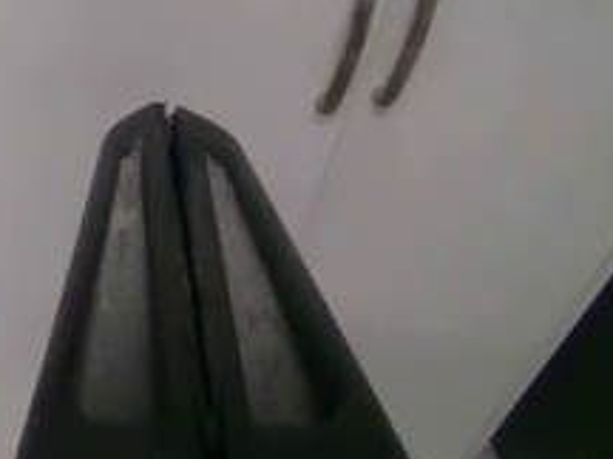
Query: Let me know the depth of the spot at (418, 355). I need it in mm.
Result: 755 millimetres
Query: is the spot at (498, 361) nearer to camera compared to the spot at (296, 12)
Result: no
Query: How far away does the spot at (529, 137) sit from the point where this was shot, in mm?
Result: 603 millimetres
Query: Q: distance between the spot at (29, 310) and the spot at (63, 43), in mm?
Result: 219 millimetres
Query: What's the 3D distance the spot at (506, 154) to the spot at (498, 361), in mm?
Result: 231 millimetres
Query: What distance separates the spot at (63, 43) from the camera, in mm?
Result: 454 millimetres
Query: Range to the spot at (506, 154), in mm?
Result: 611 millimetres
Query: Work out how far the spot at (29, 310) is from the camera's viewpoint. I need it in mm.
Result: 602 millimetres
